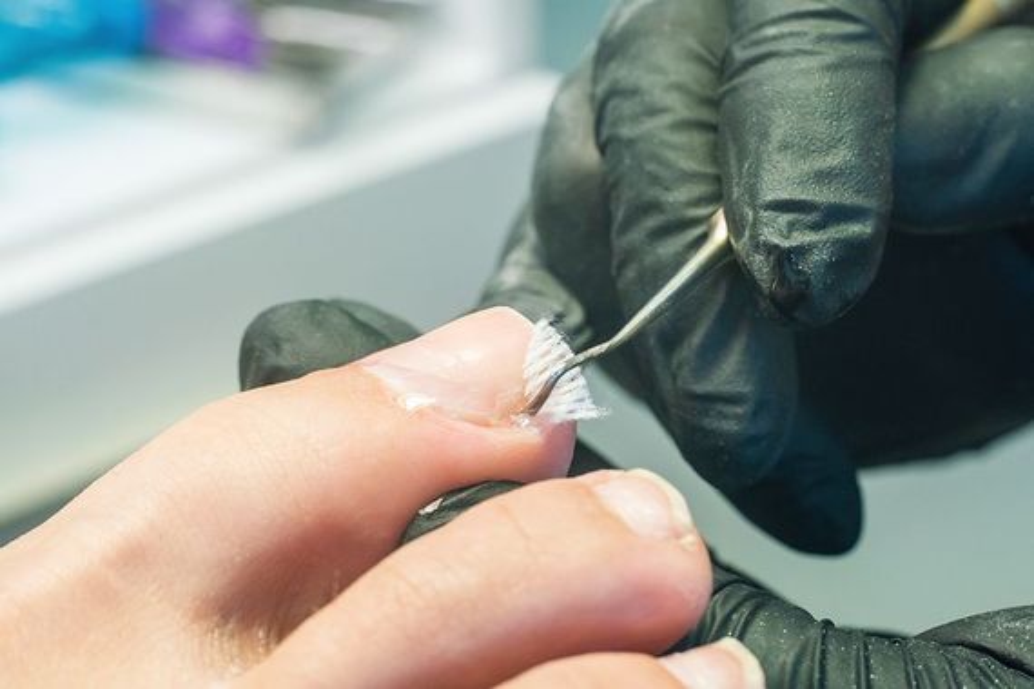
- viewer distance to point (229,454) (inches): 7
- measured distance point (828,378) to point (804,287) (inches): 2
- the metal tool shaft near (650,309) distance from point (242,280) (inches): 4
